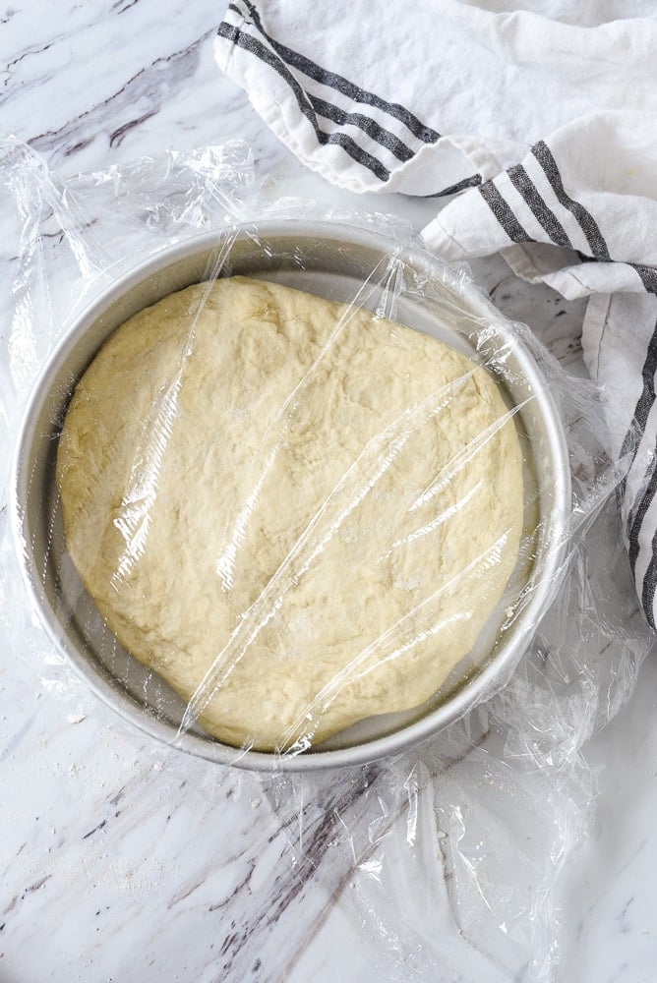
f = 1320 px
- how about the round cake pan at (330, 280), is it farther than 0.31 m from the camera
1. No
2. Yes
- 2.
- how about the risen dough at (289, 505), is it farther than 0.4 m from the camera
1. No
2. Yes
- 2.
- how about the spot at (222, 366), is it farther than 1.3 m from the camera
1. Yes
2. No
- 2.
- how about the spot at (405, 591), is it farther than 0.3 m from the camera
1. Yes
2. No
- 1.
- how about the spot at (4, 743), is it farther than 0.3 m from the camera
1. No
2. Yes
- 2.
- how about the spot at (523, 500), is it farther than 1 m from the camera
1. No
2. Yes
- 1.
